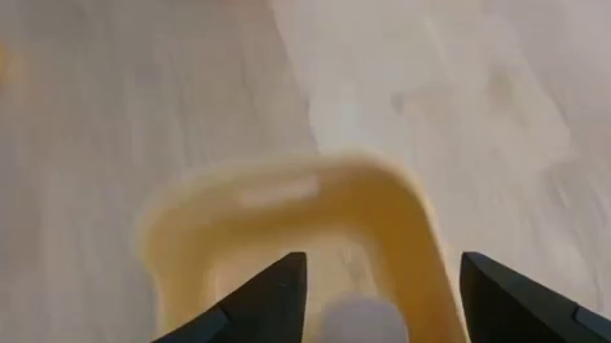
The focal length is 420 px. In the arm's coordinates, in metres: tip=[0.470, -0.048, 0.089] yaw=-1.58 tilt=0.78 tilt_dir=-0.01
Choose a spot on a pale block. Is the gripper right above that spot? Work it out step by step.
Pale block: pixel (361, 337)
Where the gripper would land: (377, 287)
Error right in the picture: about -0.006 m
Error up in the picture: about -0.015 m
Picture right, in the arm's axes = (cos(yaw), sin(yaw)) = (cos(-1.58), sin(-1.58)) = (-0.009, -1.000)
Picture up, in the arm's axes = (-sin(yaw), cos(yaw)) = (1.000, -0.009)
Move = error right * picture right + error up * picture up = -0.006 * (-0.009, -1.000) + (-0.015) * (1.000, -0.009) = (-0.015, 0.006) m
New position = tip + move = (0.470, -0.048) + (-0.015, 0.006) = (0.455, -0.042) m
Length of the move = sqrt((-0.015)^2 + 0.006^2) = 0.016 m
Lined up (within 0.02 m)? 0.016 < 0.02, so yes
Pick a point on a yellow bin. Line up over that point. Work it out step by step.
Yellow bin: pixel (304, 220)
Where the gripper would land: (377, 287)
Error right in the picture: about -0.029 m
Error up in the picture: about 0.039 m
Picture right, in the arm's axes = (cos(yaw), sin(yaw)) = (cos(-1.58), sin(-1.58)) = (-0.009, -1.000)
Picture up, in the arm's axes = (-sin(yaw), cos(yaw)) = (1.000, -0.009)
Move = error right * picture right + error up * picture up = -0.029 * (-0.009, -1.000) + 0.039 * (1.000, -0.009) = (0.039, 0.029) m
New position = tip + move = (0.470, -0.048) + (0.039, 0.029) = (0.509, -0.019) m
Length of the move = sqrt(0.039^2 + 0.029^2) = 0.049 m
Lined up already (within 0.02 m)? 0.049 >= 0.02, so no
